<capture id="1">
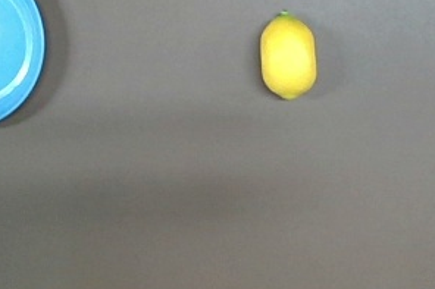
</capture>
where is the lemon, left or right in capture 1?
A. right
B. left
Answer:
A.
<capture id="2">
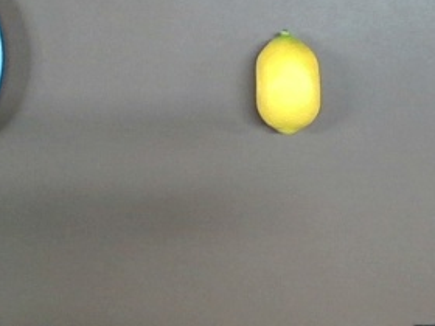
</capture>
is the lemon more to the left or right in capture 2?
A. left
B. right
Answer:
B.
